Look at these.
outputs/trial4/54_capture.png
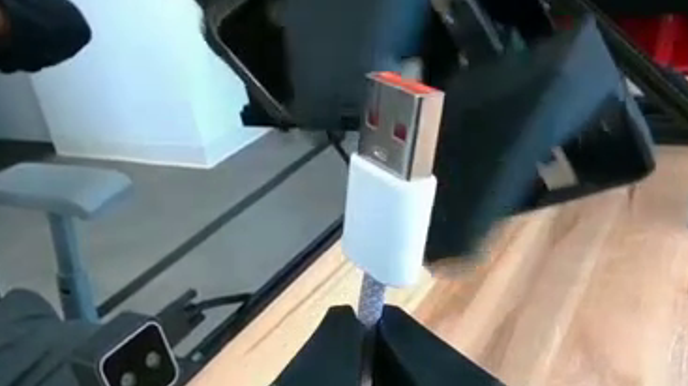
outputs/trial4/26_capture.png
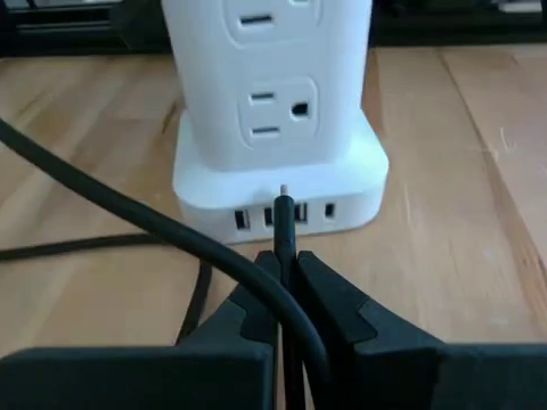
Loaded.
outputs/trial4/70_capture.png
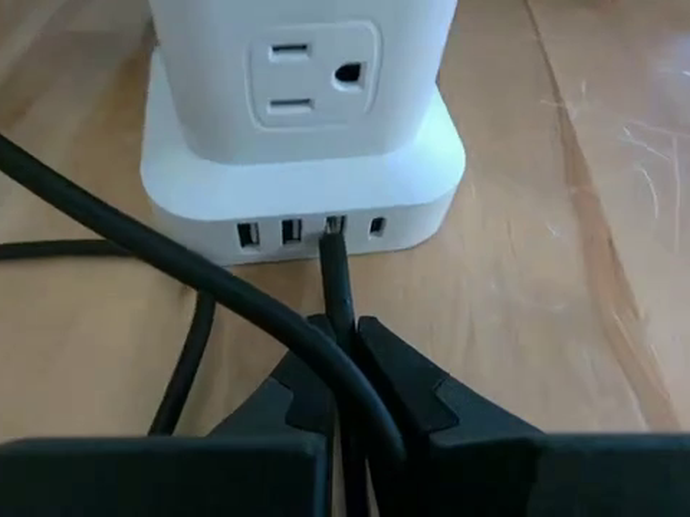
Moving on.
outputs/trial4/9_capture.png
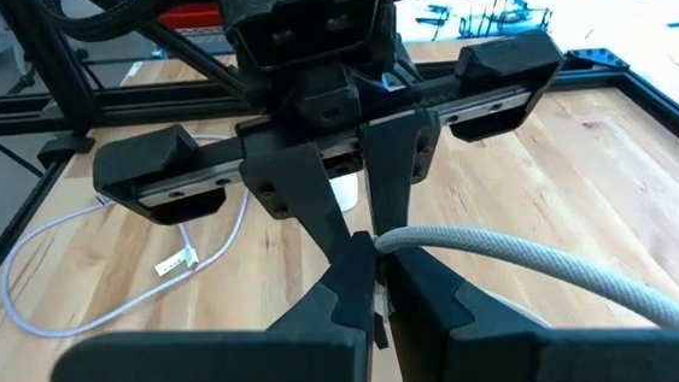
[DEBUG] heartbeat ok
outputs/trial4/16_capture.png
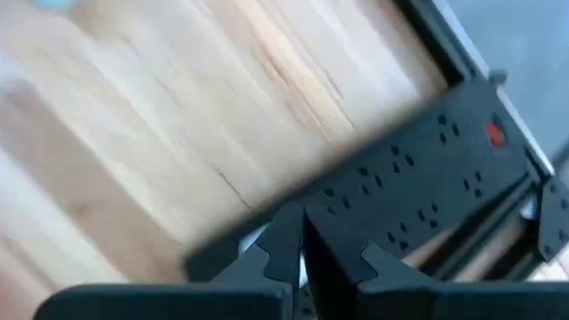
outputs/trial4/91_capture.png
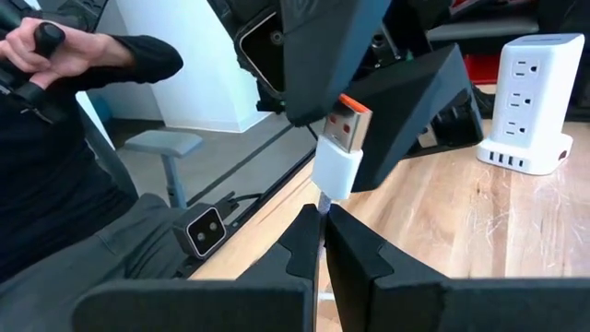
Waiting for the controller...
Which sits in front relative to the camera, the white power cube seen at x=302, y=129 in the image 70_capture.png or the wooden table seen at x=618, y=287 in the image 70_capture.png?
The white power cube.
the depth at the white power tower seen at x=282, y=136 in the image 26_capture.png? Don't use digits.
Twelve centimetres.
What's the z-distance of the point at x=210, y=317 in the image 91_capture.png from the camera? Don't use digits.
Four centimetres.
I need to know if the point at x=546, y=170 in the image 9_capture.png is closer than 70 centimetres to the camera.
Yes.
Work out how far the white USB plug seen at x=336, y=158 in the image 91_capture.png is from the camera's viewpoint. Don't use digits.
Eight centimetres.
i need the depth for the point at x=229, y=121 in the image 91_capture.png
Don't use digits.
Two hundred eighty-six centimetres.
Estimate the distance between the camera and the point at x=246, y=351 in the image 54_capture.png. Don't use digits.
Thirty-eight centimetres.
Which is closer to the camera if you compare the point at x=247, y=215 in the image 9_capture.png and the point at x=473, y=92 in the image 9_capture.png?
The point at x=473, y=92 in the image 9_capture.png.
